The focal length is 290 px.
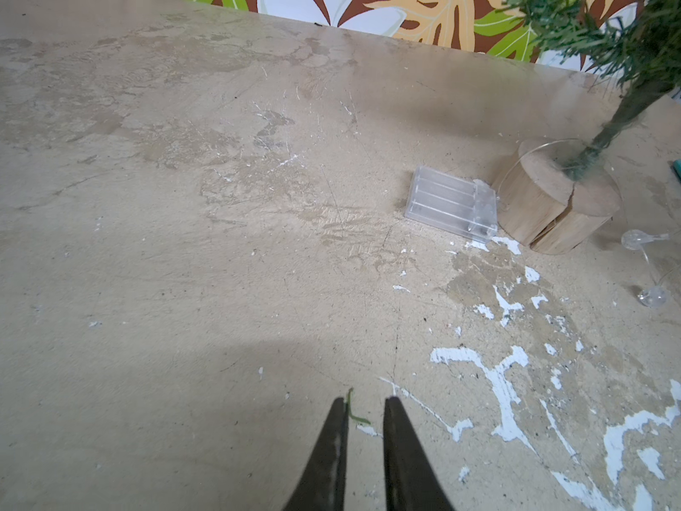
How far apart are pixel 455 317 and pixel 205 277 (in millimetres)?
173

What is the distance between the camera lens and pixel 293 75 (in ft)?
1.149

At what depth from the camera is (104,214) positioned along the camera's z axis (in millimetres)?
213

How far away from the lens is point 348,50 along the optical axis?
0.409 metres

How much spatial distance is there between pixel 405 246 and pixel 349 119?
0.543 feet

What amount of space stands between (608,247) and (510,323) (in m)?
0.159

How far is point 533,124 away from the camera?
371 mm

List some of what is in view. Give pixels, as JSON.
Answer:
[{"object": "stray green needle", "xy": [362, 420]}]

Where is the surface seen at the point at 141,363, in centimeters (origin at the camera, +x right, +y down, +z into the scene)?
(-10.6, 5.4, 16.5)

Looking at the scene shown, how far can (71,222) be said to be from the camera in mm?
207

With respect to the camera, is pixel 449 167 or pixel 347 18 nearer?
pixel 449 167

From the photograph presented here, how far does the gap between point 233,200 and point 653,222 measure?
0.439m

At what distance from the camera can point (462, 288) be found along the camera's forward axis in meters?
0.214

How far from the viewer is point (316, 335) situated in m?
0.183

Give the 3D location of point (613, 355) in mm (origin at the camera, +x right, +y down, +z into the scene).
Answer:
(205, 70, 197)

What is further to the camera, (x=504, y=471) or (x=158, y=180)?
(x=158, y=180)

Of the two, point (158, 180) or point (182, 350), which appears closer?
point (182, 350)

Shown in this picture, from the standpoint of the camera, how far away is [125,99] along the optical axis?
0.929 feet
